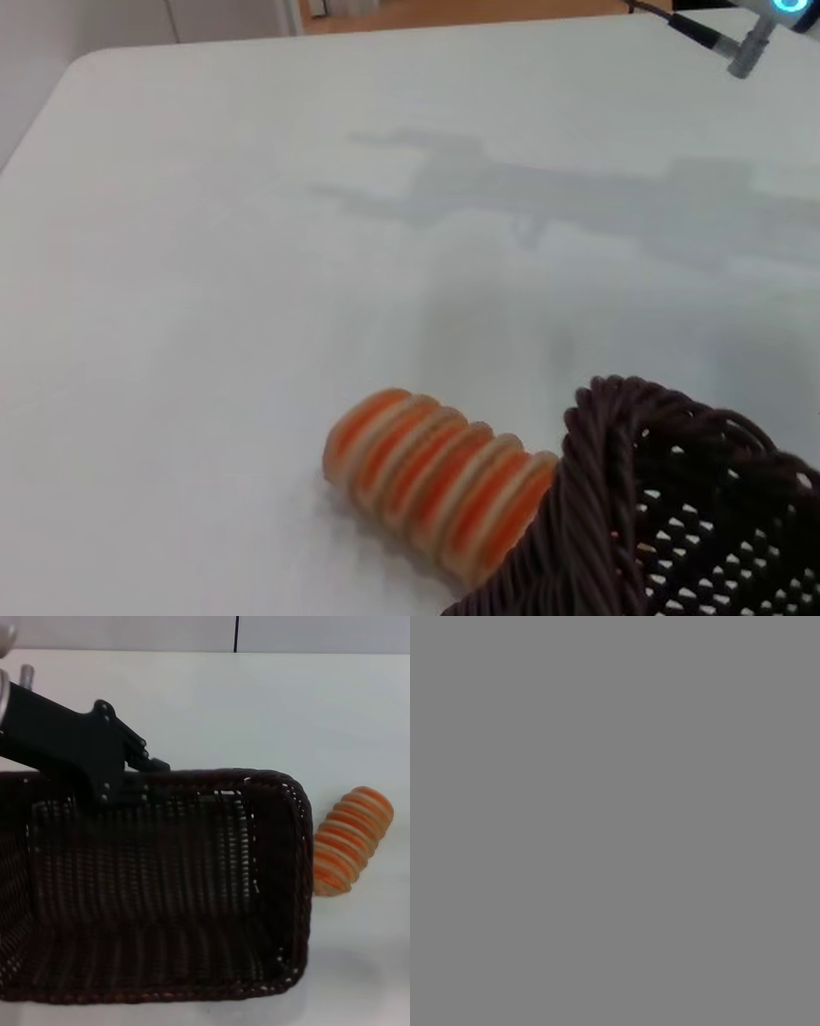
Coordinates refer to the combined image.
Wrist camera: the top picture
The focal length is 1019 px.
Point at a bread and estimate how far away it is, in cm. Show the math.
Position in the image: (436, 482)
Edges: (394, 536), (465, 418)
Apparent span = √((465 - 394)² + (536 - 418)²) = 138 px
Actual span ≈ 6.6 cm
Distance = focal length · actual span / apparent span = 1019 · 6.6 / 138 = 48.7 cm
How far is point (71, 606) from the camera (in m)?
0.49
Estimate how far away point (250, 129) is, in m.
0.81
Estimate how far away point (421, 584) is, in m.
0.48
